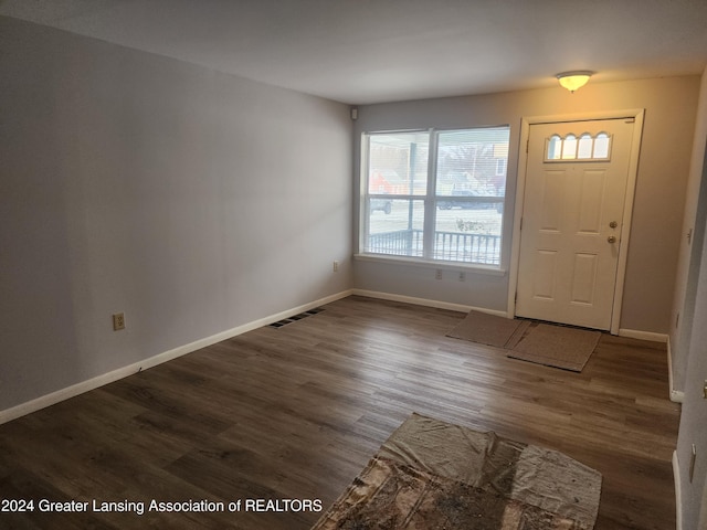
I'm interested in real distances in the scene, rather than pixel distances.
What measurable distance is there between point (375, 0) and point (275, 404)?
7.64ft

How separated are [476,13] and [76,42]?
2375mm

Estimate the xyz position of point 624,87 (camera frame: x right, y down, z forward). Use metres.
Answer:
(2.35, -1.54, 3.86)

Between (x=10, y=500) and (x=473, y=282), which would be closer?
(x=10, y=500)

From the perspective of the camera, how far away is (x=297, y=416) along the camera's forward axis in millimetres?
2652

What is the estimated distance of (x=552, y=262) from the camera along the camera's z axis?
440 cm

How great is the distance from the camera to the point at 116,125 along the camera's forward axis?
118 inches

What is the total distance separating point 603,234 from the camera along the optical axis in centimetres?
412

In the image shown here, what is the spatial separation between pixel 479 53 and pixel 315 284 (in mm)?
2916

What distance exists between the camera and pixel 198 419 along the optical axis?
103 inches

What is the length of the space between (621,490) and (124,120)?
11.7ft

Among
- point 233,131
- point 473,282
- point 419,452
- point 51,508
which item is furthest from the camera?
point 473,282

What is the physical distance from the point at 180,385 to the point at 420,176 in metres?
3.37

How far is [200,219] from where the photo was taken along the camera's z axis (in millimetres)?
3648

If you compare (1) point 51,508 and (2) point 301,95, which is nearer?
(1) point 51,508

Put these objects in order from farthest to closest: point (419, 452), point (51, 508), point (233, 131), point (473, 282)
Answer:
point (473, 282), point (233, 131), point (419, 452), point (51, 508)

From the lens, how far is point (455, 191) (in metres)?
4.87

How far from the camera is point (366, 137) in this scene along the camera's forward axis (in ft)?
17.4

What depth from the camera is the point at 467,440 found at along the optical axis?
94.7 inches

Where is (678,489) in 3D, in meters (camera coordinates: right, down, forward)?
(1.45, 1.00, 1.98)

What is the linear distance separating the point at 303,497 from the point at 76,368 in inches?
73.0

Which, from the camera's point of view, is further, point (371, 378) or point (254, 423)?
point (371, 378)

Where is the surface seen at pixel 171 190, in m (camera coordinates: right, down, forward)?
(-1.39, -0.57, 3.41)
